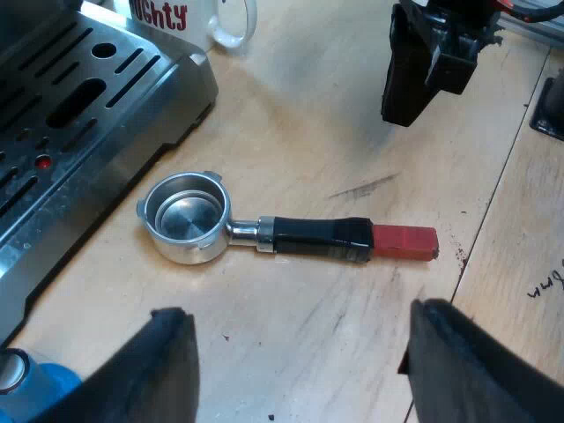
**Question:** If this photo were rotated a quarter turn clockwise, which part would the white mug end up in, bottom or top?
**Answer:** Top.

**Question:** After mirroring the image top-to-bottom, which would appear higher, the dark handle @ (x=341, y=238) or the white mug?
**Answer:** The dark handle.

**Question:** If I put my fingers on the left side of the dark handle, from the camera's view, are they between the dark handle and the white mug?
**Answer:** Yes.

